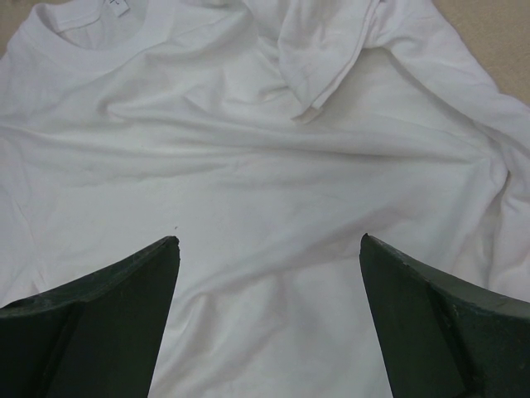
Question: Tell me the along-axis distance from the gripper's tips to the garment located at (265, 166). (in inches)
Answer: 3.8 inches

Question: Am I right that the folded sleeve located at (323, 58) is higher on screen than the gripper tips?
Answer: yes

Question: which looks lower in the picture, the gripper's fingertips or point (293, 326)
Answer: point (293, 326)

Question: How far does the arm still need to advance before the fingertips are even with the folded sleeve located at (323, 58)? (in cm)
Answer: 12.7 centimeters

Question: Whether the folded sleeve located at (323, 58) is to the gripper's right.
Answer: yes

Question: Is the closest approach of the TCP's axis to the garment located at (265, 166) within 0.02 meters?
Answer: no

